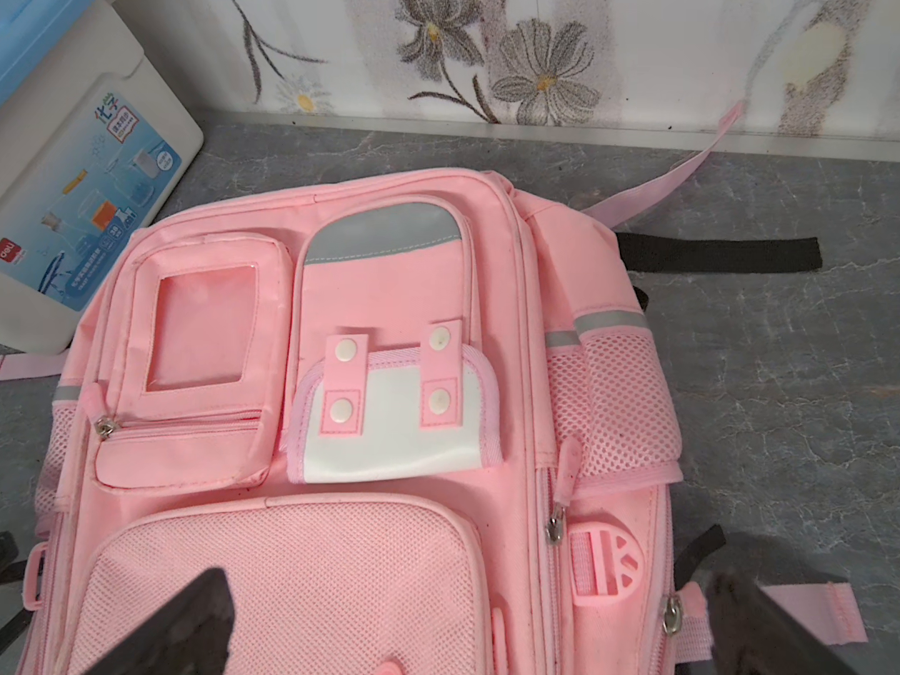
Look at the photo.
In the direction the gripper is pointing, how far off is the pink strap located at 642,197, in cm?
Roughly 31.4 centimeters.

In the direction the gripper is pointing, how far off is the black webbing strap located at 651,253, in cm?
Roughly 28.6 centimeters.

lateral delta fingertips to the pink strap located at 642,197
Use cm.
Right by 13.6 centimeters.

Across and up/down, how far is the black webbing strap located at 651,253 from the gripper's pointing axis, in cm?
Right by 14.0 centimeters, then down by 2.9 centimeters.

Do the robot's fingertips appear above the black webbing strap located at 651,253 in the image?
No.

